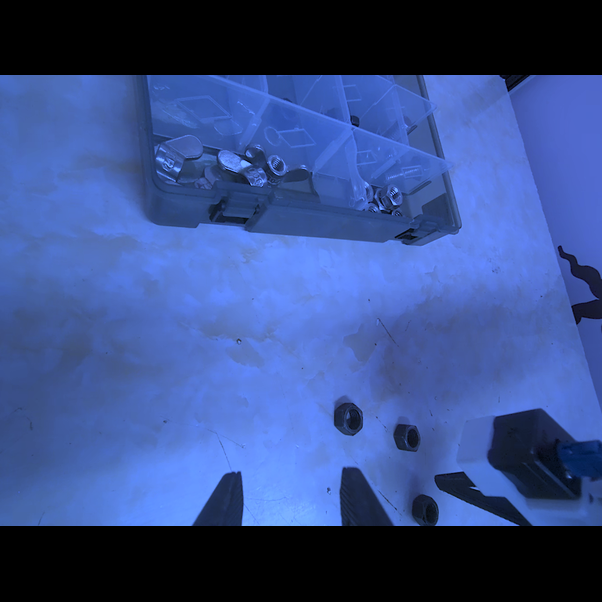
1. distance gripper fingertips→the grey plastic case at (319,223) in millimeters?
It's 184 mm.
